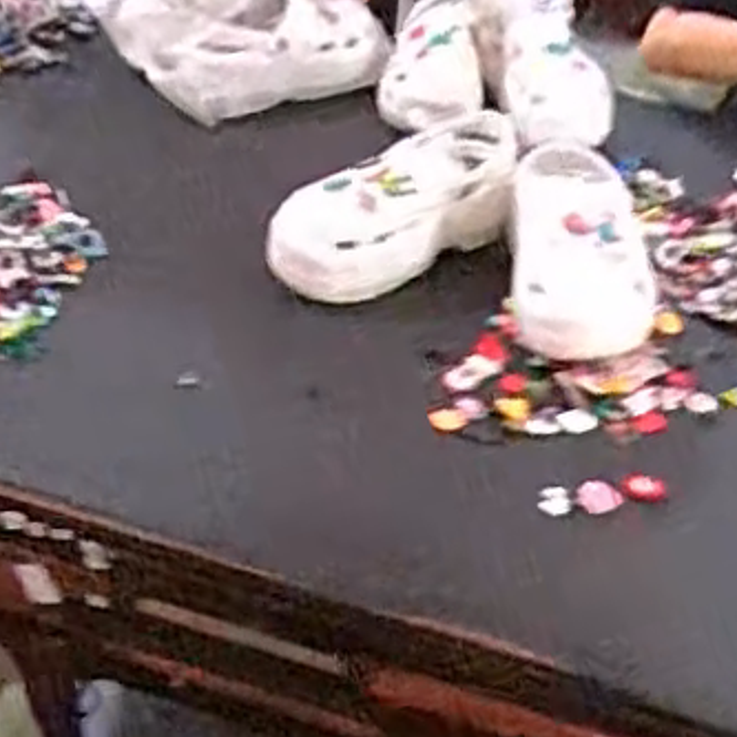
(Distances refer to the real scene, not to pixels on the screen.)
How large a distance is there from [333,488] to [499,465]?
126 mm

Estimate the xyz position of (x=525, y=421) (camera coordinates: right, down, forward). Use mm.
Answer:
(122, 41, 988)

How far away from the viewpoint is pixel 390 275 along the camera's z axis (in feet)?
3.68

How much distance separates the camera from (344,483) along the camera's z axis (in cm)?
93.8

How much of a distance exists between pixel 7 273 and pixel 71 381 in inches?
5.40

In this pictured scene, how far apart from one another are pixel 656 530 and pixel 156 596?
0.36m

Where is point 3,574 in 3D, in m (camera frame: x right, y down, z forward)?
(-0.267, 0.151, 0.944)

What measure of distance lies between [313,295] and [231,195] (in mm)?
525

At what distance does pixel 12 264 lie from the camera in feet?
3.66

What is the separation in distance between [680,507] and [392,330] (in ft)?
0.99

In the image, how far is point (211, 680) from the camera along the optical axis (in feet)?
3.08

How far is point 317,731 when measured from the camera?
0.91 meters

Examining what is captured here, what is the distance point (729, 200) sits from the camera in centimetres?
127.2

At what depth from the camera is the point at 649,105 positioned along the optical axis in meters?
1.59

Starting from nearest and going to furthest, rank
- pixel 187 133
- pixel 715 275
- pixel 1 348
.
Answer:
pixel 1 348, pixel 715 275, pixel 187 133

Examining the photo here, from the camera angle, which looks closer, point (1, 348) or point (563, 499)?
point (563, 499)

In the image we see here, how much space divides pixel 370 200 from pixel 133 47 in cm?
53.1

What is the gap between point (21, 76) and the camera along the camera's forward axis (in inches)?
61.11

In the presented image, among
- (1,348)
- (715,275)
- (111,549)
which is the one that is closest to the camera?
(111,549)

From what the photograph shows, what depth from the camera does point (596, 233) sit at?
1.03 m

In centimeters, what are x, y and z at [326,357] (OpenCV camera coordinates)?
(-3.5, -0.9, 108.0)

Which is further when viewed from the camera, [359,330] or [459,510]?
[359,330]

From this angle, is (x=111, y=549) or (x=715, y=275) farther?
(x=715, y=275)
